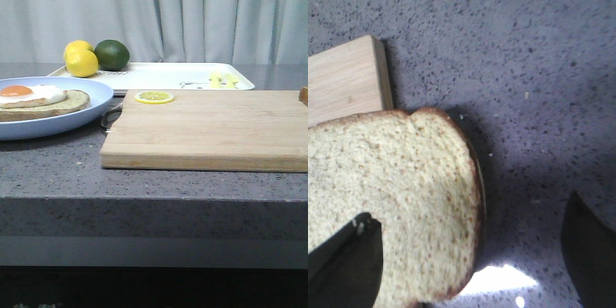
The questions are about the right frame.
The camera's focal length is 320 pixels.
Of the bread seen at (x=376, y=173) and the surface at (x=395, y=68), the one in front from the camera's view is the bread seen at (x=376, y=173).
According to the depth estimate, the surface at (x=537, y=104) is 19.3 cm from the camera.
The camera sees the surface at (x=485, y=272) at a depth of 19.2 cm.
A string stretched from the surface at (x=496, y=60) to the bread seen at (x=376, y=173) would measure 10.5 cm.
